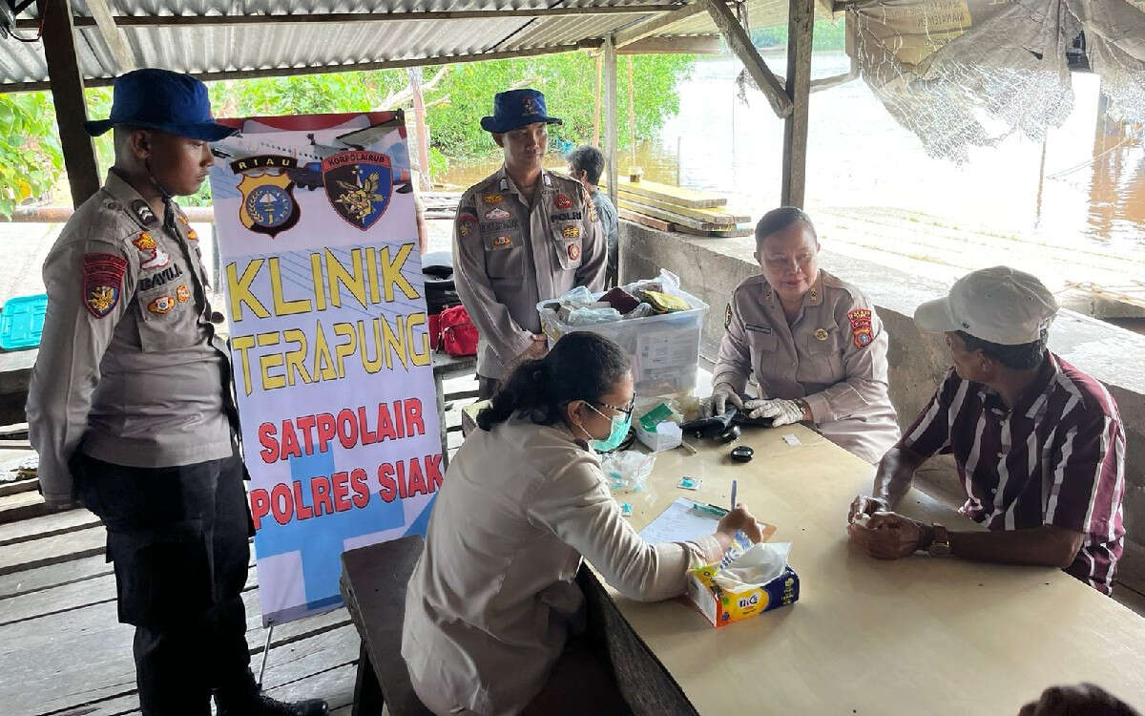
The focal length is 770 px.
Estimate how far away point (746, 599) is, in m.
1.521
